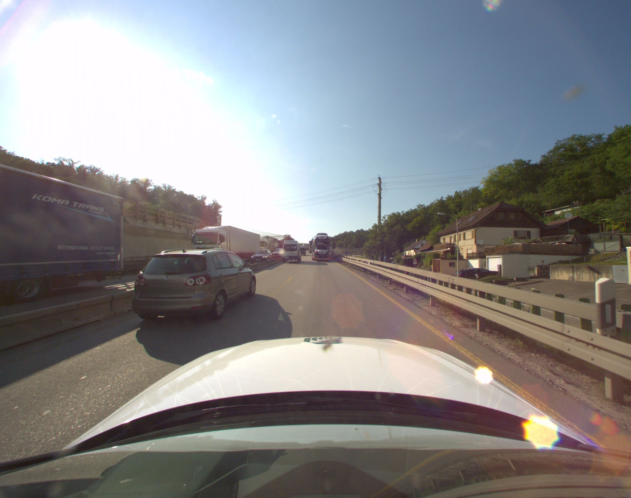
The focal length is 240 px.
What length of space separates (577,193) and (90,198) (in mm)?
80126

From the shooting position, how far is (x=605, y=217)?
29501 mm

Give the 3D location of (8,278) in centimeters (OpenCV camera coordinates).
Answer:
(-888, 87, 673)

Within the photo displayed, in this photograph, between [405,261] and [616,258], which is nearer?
[616,258]

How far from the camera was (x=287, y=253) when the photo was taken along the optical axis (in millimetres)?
26790

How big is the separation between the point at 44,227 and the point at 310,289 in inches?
352

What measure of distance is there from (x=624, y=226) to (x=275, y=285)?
41438 mm

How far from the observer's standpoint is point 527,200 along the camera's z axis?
51.7 meters

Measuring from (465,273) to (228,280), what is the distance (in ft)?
89.2

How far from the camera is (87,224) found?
29.6 ft

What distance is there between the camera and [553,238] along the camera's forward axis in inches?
1084

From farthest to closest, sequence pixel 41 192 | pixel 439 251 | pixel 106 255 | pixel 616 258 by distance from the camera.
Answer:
pixel 439 251 → pixel 616 258 → pixel 106 255 → pixel 41 192

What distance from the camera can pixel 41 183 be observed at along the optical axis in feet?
24.7

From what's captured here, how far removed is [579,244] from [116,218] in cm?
3835

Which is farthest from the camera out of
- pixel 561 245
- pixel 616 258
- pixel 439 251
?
pixel 439 251

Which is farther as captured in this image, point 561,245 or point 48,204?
point 561,245

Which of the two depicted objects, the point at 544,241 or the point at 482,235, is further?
the point at 482,235

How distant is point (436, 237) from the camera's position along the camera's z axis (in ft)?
164

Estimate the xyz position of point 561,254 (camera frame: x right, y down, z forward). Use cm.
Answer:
(2504, 74, 2450)

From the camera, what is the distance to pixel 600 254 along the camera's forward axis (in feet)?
73.9

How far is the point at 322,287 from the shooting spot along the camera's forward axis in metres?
9.44

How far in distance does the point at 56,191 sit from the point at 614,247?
129ft

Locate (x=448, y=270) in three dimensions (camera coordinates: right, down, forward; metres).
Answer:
(18.96, 3.34, 34.76)
